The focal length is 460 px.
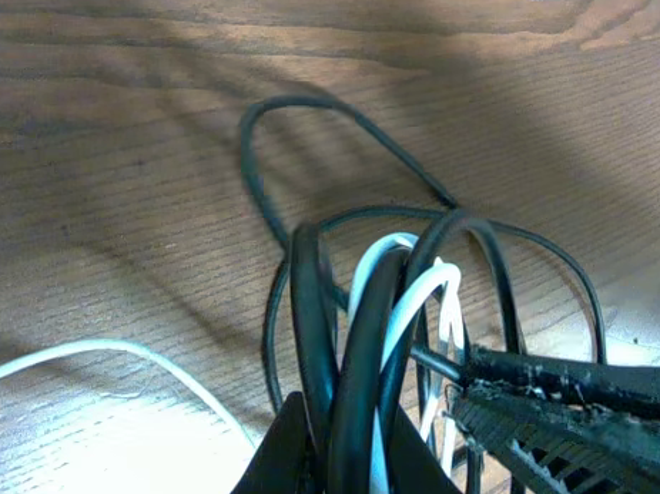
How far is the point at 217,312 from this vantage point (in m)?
0.201

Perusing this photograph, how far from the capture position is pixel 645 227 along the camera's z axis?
34.2cm

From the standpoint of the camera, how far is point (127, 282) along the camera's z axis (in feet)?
0.609

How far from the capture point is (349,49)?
23.6cm

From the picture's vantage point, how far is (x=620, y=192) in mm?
331

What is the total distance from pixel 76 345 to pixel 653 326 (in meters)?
0.377

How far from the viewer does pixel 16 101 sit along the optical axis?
0.565ft

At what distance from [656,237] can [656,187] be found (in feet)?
0.127

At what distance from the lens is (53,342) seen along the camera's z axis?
6.83 inches

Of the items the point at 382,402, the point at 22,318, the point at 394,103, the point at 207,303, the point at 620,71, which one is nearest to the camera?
the point at 382,402

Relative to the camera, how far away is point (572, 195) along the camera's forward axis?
0.307m

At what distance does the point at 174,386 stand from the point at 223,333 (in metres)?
0.029

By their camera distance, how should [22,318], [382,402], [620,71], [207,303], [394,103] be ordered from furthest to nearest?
[620,71] → [394,103] → [207,303] → [22,318] → [382,402]

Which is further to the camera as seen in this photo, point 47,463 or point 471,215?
point 471,215

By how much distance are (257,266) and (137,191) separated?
0.059 meters

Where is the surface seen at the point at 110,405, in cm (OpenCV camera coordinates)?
(-8.6, 6.2, 18.1)

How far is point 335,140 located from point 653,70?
11.63 inches

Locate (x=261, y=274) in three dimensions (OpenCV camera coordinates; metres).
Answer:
(-0.031, 0.012, 0.210)

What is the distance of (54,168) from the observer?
177 millimetres

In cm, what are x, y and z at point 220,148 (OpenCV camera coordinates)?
(-4.8, -4.3, 20.5)

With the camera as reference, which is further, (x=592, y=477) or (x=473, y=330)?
(x=473, y=330)

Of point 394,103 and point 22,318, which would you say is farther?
point 394,103

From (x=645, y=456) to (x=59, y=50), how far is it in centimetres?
22.3
